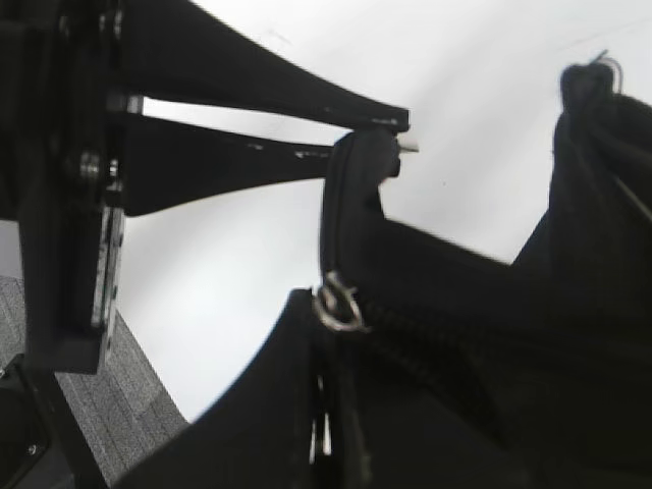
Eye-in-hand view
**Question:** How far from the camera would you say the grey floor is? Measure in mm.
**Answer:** 1424 millimeters

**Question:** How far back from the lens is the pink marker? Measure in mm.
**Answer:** no pink marker in view

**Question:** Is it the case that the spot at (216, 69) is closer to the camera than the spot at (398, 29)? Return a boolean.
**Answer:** true

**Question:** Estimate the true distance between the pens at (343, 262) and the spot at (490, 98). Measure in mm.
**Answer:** not visible

